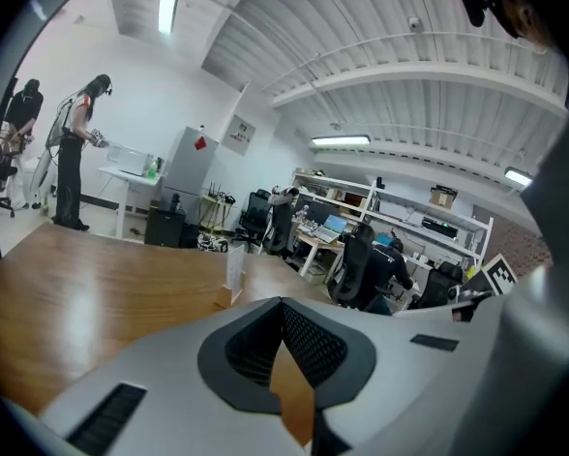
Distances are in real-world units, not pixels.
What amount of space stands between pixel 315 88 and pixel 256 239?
2946 mm

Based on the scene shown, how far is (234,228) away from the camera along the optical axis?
9.690 ft

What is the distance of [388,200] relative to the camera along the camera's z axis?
2.552 metres

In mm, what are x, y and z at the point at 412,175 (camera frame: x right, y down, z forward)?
(2636, -1056, 2327)

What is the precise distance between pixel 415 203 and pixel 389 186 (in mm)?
1884

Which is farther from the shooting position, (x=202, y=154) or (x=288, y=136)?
(x=288, y=136)

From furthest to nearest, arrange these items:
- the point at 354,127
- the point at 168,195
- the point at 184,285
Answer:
the point at 354,127, the point at 168,195, the point at 184,285

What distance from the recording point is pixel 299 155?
355.9 centimetres

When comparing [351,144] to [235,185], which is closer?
[235,185]

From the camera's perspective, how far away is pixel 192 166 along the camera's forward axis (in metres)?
1.703

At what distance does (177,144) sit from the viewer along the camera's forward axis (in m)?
1.498

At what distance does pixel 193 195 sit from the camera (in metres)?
1.882

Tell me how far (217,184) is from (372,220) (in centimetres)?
306.8

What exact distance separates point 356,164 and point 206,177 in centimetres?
332.3

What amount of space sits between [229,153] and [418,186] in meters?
4.005

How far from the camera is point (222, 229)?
2351 mm

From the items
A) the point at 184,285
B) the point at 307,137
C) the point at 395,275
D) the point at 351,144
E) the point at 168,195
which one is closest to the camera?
the point at 184,285

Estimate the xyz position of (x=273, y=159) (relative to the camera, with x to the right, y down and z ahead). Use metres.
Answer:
(-0.249, -1.530, 3.054)

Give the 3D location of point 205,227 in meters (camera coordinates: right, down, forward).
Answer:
(-1.235, -0.010, 2.135)

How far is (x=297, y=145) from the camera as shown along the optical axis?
3.403 m

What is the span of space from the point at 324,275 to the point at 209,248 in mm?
1852

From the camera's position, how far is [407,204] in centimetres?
214.8

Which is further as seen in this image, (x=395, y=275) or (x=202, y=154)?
(x=202, y=154)
